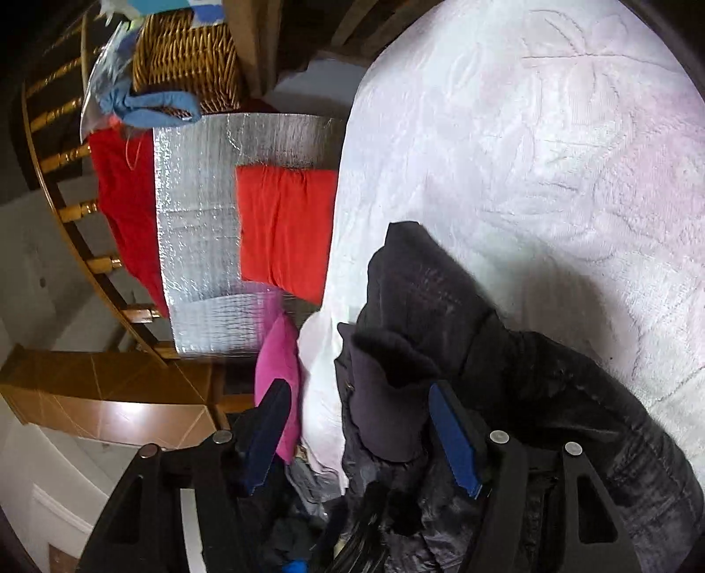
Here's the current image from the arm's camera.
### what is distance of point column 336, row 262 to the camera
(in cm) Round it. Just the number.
58

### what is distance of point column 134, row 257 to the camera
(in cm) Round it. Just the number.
76

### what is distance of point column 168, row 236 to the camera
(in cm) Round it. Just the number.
76

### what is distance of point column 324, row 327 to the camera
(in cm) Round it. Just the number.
67

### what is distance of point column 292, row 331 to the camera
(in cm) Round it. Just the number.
86

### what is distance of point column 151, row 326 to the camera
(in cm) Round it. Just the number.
105

